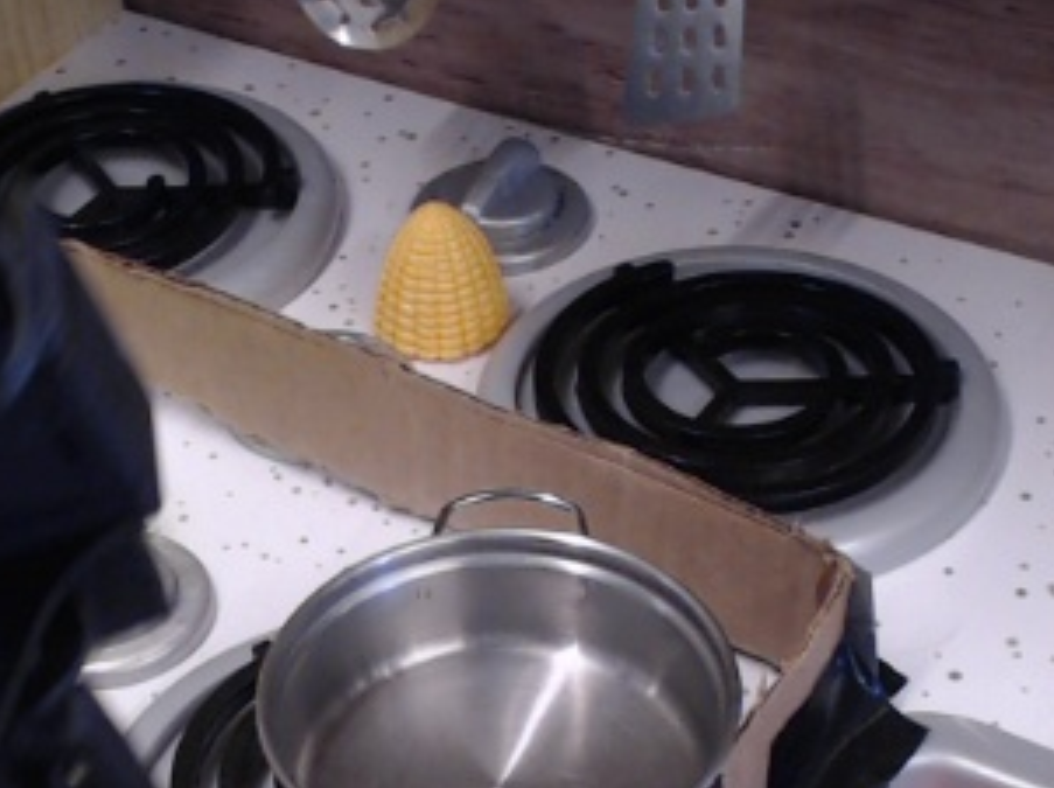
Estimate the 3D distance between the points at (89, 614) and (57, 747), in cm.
8.0
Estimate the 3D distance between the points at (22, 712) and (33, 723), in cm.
0.2
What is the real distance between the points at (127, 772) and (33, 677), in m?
0.021
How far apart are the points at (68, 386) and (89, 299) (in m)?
0.023
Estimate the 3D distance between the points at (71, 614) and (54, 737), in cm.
8.1
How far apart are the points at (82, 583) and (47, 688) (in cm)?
6.3
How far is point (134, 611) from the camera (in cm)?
40.3
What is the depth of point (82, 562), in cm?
32.4
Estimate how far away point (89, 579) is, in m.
0.394
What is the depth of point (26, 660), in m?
0.317
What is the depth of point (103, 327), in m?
0.324
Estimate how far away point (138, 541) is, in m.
0.391
